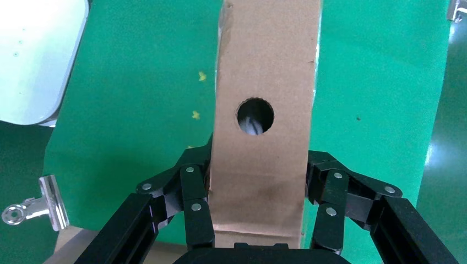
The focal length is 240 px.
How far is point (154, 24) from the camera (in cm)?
37.0
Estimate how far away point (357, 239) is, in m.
0.378
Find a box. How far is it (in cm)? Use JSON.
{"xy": [264, 110], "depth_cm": 12.0}
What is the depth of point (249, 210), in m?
0.119
